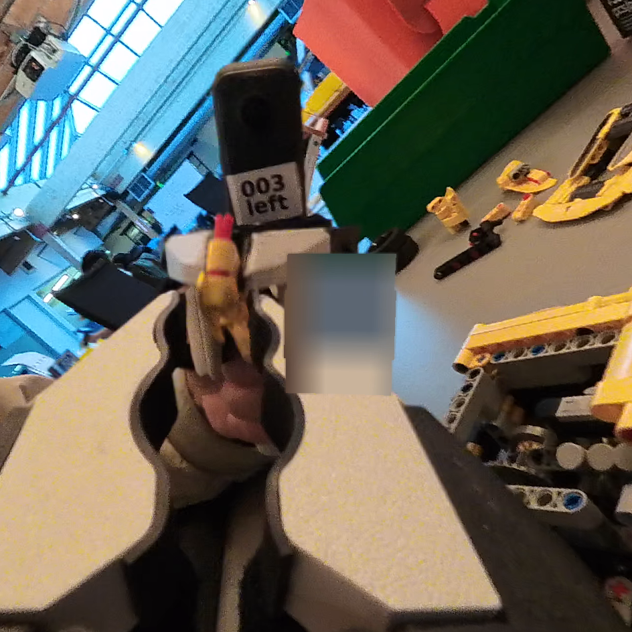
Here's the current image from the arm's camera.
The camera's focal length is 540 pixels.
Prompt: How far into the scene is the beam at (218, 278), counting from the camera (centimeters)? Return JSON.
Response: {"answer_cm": 14.6}

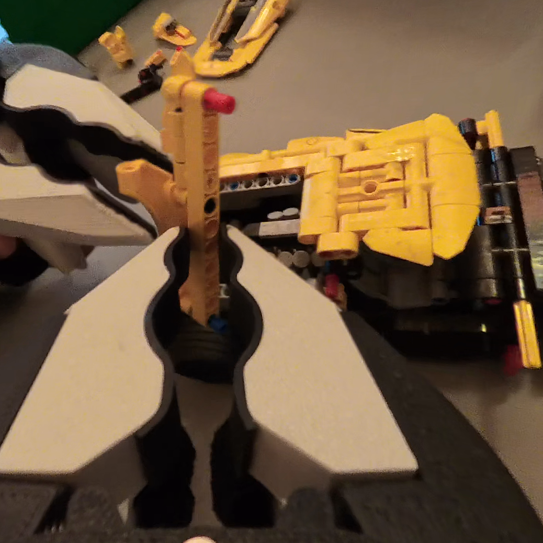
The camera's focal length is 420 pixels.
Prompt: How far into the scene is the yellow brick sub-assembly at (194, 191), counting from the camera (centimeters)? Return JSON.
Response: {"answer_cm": 12.9}

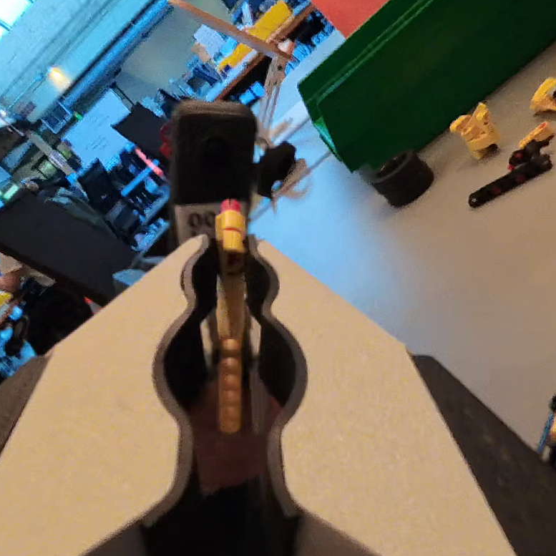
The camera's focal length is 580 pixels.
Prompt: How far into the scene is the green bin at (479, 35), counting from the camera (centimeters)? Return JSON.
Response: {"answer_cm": 52.7}

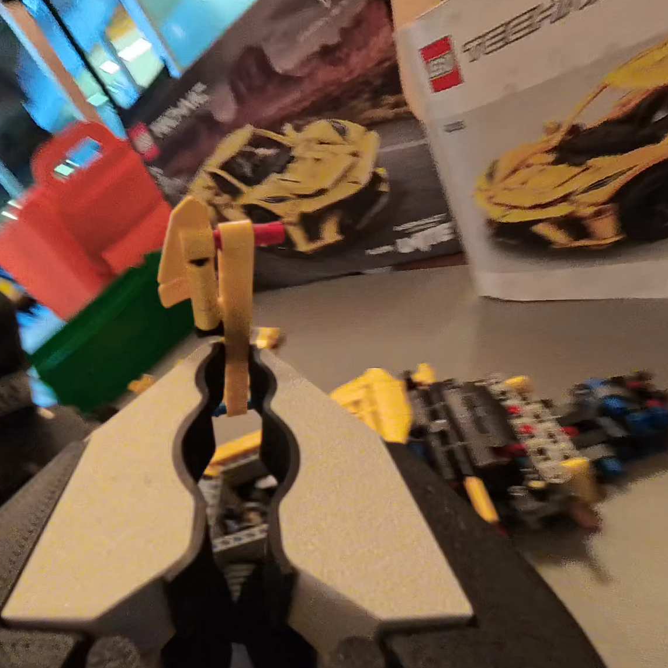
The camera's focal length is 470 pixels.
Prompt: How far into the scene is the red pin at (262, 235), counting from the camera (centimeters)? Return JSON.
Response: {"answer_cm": 11.7}

